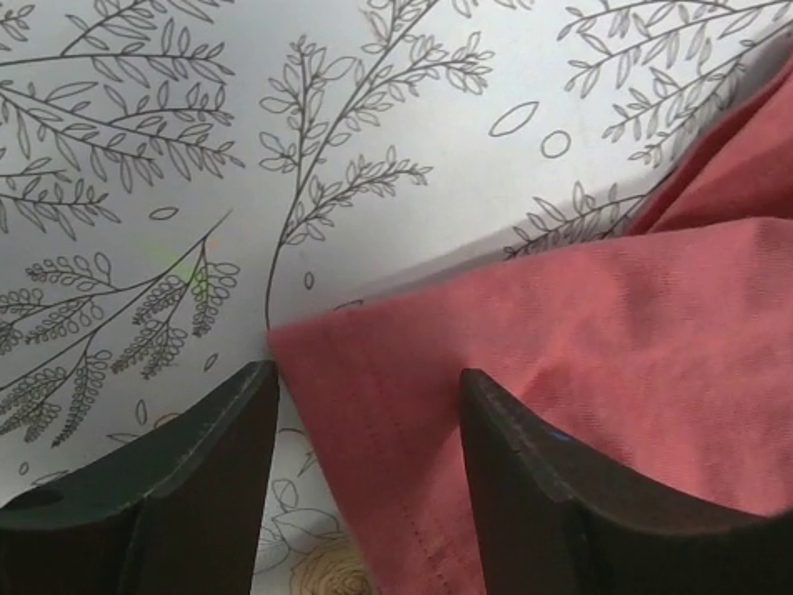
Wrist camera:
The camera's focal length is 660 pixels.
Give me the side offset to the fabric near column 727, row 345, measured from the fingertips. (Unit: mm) right: 84 millimetres
